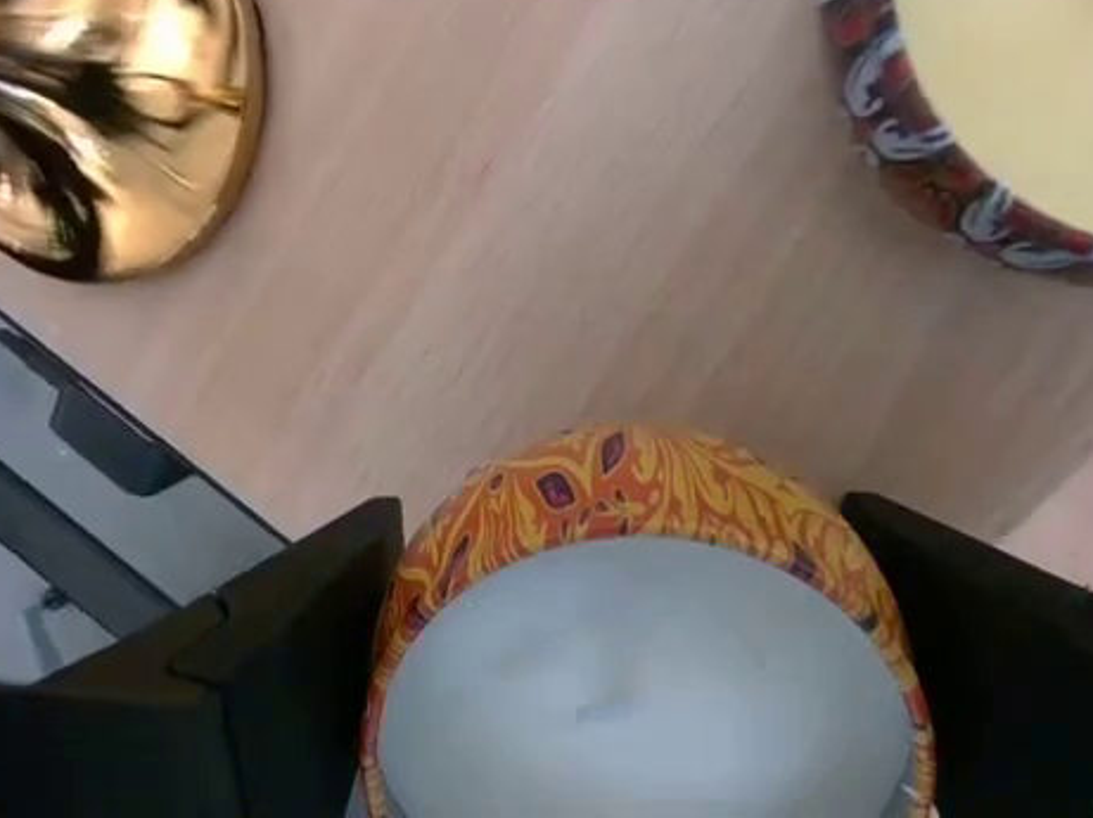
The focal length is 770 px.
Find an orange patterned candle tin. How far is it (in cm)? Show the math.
Pixel: (646, 629)
Opposite edges: (380, 621), (902, 621)
Size in pixels = 902 - 380 = 522 px
Physical size ~ 5.3 cm
Distance from the camera = focal length * physical size / size in pixels = 770 * 5.3 / 522 = 7.8 cm
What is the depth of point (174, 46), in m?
0.109
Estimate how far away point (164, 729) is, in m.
0.052
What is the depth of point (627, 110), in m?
0.104
